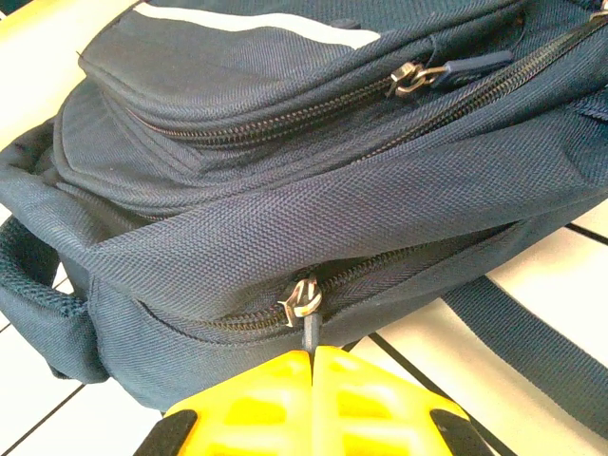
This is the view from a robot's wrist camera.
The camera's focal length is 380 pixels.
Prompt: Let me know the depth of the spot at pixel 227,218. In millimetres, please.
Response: The camera is 92 mm from the spot at pixel 227,218.

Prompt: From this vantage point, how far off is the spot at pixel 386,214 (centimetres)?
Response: Close to 9.7 cm.

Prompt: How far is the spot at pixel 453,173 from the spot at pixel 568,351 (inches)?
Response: Approximately 3.4 in.

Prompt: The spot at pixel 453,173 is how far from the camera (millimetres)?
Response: It's about 101 mm away.

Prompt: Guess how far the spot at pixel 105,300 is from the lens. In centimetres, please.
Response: 13.4 cm or so.

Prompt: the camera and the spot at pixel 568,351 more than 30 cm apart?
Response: Nope

